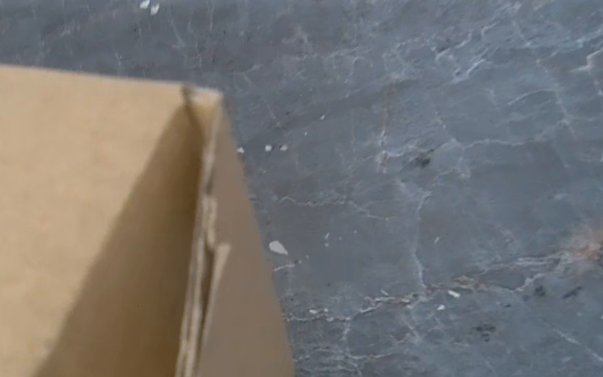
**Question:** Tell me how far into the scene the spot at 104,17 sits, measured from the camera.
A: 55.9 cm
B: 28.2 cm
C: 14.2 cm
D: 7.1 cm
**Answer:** B

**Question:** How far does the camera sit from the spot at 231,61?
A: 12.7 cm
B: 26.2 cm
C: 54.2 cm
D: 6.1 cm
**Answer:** B

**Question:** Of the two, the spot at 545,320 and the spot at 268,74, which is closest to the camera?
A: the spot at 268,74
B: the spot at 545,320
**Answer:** B

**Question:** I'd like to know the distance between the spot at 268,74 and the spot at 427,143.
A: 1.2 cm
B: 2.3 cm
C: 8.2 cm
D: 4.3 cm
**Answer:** C

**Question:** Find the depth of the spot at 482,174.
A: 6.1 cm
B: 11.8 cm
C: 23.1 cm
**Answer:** C

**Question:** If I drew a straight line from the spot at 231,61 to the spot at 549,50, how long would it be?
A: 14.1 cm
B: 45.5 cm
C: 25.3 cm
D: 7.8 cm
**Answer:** A

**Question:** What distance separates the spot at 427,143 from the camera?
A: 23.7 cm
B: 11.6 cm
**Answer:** A

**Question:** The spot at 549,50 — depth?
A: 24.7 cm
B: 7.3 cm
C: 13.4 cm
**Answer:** A

